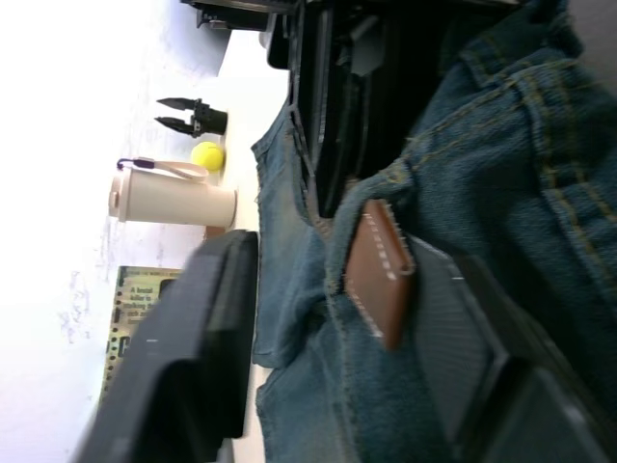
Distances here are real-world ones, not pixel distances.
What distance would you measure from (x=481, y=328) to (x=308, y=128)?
78 millimetres

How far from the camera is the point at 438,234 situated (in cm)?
9.7

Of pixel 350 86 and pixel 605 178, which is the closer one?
pixel 605 178

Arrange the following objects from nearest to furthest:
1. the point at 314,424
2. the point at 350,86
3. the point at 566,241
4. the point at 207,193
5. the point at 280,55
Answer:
the point at 566,241
the point at 350,86
the point at 280,55
the point at 314,424
the point at 207,193

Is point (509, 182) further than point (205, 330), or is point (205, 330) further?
point (509, 182)

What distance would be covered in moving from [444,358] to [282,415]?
11.84 inches

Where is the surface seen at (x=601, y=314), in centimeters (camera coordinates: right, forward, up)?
(6.6, 8.4, -1.9)

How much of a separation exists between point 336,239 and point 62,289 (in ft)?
2.13

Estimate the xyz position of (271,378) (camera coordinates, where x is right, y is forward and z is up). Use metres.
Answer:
(-0.035, 0.365, -0.142)

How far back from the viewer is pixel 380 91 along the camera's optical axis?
0.391 ft

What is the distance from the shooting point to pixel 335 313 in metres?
0.11

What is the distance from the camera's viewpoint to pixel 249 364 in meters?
0.07

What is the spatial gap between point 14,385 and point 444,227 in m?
0.66

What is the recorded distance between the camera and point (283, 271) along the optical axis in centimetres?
36.9

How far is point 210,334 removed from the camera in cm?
6.0

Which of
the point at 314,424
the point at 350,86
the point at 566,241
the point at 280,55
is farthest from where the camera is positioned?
the point at 314,424

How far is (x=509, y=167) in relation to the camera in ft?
0.31

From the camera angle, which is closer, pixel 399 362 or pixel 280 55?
pixel 399 362

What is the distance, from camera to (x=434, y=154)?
0.10m

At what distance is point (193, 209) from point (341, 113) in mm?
526

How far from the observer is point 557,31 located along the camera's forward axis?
0.355ft

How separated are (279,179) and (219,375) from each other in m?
0.37

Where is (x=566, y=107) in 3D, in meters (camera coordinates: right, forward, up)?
(0.064, 0.092, 0.031)
